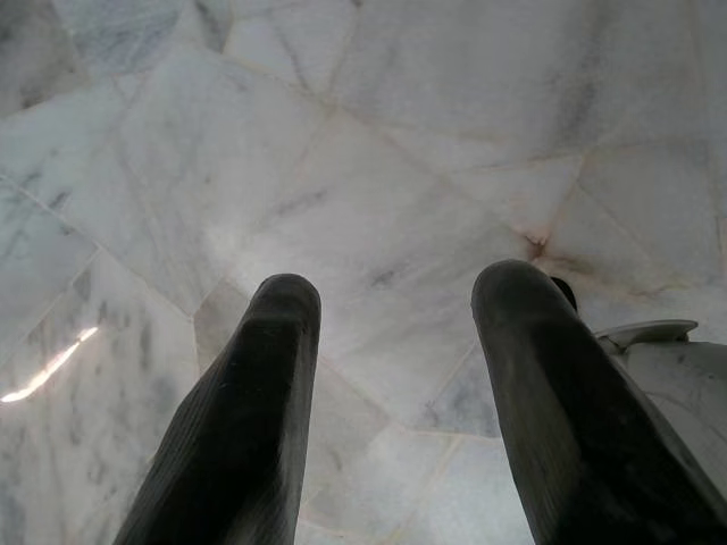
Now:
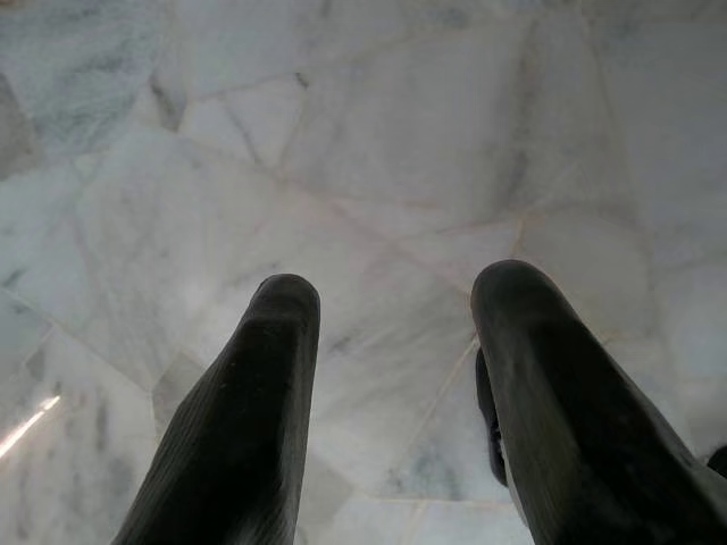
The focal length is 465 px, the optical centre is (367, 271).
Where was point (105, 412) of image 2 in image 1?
[148, 333]
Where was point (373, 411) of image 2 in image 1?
[413, 345]
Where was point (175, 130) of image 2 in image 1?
[220, 50]
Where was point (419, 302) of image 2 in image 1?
[467, 238]
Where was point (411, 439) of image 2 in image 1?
[451, 375]
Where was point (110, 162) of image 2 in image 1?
[154, 84]
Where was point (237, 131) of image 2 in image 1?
[285, 52]
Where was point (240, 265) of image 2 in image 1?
[284, 193]
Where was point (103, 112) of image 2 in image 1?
[146, 31]
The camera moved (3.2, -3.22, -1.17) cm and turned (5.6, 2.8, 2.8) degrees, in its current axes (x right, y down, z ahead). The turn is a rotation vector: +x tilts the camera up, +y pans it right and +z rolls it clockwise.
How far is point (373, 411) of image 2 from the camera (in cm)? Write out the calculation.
Match in image 1: (413, 345)
Lens distortion: small
Without the rotation = (413, 345) rotated by (-5.6, -2.8, -2.8) degrees = (396, 390)
Parallax in x = 396 - 373 = 23 px
Pixels from centre = 396 - 367 = 29 px
Depth = (focal length * move right - pixels from centre * move ahead) / parallax = (465 * 3.2 - 29 * (-1.17)) / 23 = (1488 - (-33.93)) / 23 = 1521.93 / 23 = 66.2 cm
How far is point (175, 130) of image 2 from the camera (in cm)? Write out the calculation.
Match in image 1: (220, 50)
Lens distortion: small
Without the rotation = (220, 50) rotated by (-5.6, -2.8, -2.8) degrees = (192, 108)
Parallax in y = 108 - 130 = -22 px
Pixels from centre = 108 - 271 = -163 px
Depth = (focal length * move down - pixels from centre * move ahead) / parallax = (465 * (-3.22) - (-163) * (-1.17)) / (-22) = (-1497.3 - 190.71) / (-22) = -1688.01 / (-22) = 76.7 cm
